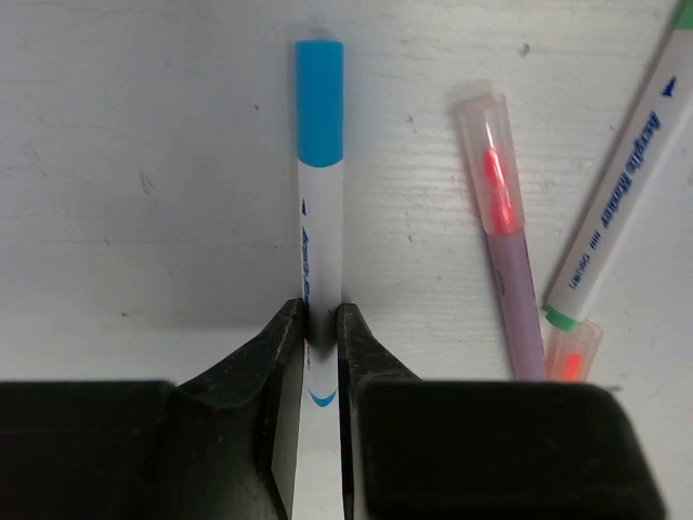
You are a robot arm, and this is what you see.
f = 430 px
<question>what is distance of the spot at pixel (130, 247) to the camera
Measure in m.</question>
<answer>0.138 metres</answer>
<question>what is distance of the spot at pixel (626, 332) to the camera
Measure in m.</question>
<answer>0.160 metres</answer>
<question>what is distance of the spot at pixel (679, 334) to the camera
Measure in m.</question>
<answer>0.161 metres</answer>
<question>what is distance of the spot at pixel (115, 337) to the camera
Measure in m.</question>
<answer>0.156 metres</answer>
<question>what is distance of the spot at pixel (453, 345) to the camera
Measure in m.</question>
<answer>0.161 metres</answer>
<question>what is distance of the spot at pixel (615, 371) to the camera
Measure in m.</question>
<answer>0.170 metres</answer>
